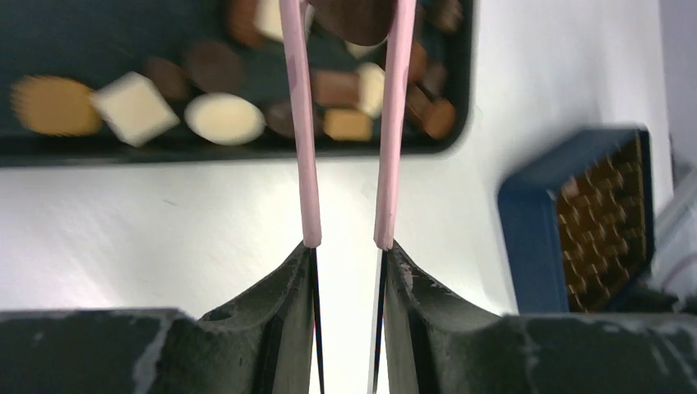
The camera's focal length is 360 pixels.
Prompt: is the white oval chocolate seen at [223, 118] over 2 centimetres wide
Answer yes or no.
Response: Yes

